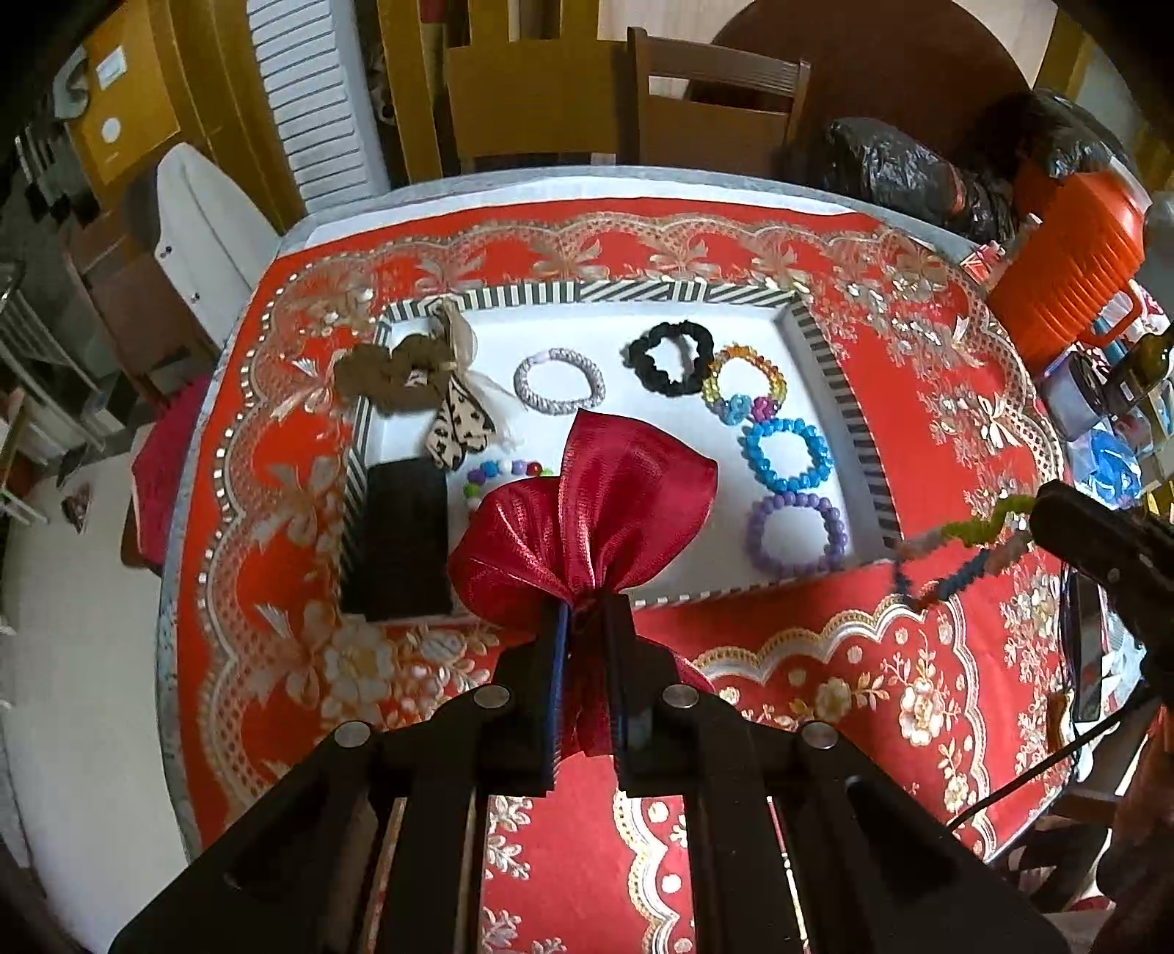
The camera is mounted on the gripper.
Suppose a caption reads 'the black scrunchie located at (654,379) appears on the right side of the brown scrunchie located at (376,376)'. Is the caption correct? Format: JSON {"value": "yes"}
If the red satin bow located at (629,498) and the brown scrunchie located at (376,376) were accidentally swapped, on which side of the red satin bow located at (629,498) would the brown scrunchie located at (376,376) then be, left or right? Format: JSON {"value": "right"}
